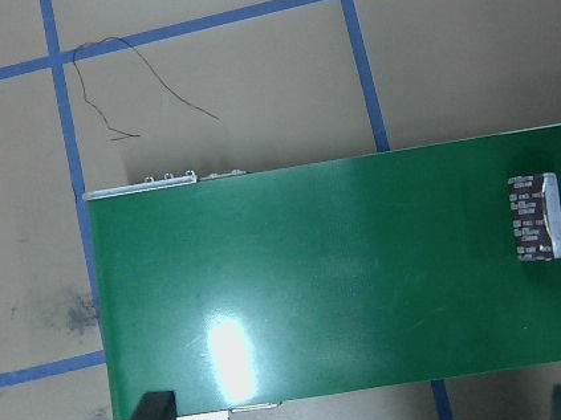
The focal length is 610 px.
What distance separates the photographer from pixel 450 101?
46.5cm

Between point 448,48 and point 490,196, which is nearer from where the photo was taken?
point 490,196

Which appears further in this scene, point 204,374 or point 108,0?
point 108,0

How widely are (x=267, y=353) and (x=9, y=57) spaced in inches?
12.70

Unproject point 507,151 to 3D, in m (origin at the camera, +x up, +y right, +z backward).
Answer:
(0.038, 0.149, -0.396)

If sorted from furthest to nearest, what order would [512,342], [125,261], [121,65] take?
[121,65]
[125,261]
[512,342]

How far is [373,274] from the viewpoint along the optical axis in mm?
403

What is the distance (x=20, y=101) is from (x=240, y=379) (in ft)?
0.952

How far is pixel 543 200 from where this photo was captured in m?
0.376

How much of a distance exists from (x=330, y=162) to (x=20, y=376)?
301 millimetres

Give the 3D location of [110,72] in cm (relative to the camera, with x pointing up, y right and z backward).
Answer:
(11.2, -13.7, -49.9)

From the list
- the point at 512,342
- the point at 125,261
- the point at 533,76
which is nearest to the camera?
the point at 512,342

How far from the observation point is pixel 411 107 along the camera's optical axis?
0.469 m

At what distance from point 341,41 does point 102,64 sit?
19.4 cm

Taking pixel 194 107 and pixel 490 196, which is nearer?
pixel 490 196

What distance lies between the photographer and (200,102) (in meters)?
0.489

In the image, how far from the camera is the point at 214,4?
0.491 m

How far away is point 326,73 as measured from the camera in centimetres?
47.8

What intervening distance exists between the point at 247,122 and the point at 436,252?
0.598ft

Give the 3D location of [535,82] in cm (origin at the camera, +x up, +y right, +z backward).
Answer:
(9.8, 19.6, -45.8)

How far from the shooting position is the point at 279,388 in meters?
0.405

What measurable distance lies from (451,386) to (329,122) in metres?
0.220

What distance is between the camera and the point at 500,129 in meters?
0.460
